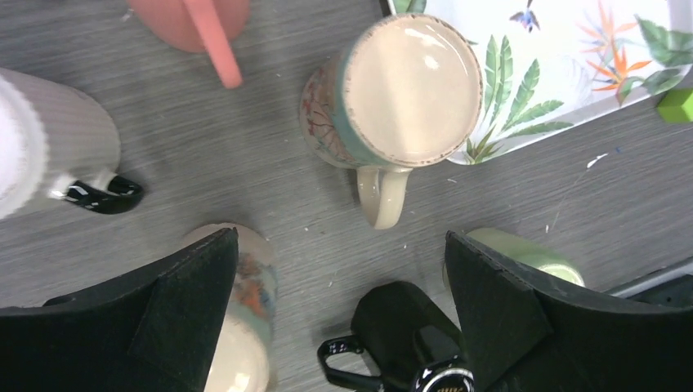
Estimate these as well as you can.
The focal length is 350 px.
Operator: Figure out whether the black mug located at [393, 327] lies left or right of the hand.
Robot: right
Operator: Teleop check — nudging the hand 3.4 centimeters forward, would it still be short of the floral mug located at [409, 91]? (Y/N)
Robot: Y.
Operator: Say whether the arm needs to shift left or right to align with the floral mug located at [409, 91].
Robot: right
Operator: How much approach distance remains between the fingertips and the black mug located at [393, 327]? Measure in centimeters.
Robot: 1.8
